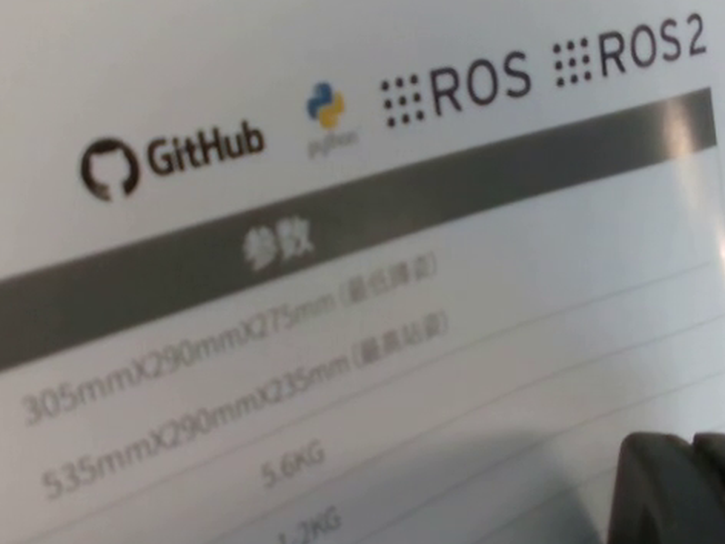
The front-to-back separation from pixel (134, 471) back to pixel (447, 423) is 2.1 cm.
The front-to-back separation from pixel (31, 42) back to pixel (400, 286) is 2.3 cm.
The front-to-back separation from the grey bar located at (275, 245) back to pixel (547, 197) is 2.1 cm.
As far as I can tell, pixel (374, 280) is 10.7 cm from the camera.
